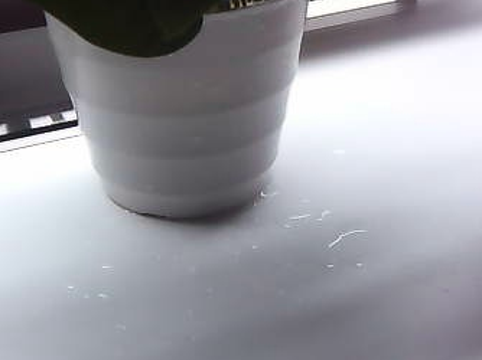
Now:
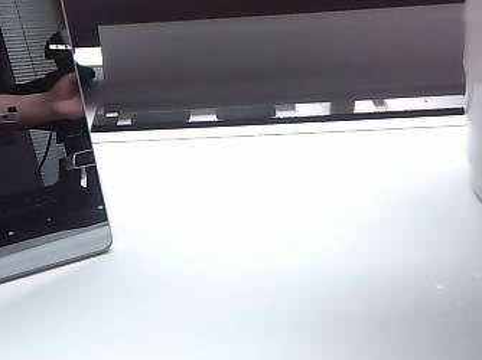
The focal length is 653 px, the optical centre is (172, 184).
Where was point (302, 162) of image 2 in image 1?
out of view
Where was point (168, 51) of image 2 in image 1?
out of view
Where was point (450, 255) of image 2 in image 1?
[82, 254]
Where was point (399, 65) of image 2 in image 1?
[48, 82]
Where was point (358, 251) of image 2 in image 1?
out of view
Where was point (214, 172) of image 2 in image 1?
out of view
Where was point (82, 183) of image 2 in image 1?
out of view
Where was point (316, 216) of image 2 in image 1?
out of view
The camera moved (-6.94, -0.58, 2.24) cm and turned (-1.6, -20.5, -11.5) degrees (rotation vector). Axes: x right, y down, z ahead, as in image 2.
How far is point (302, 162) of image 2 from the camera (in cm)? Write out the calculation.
In image 1: out of view, so can't triangulate
Estimated depth ≈ 43.6 cm
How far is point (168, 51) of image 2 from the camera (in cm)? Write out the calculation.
In image 1: out of view, so can't triangulate
Estimated depth ≈ 53.8 cm
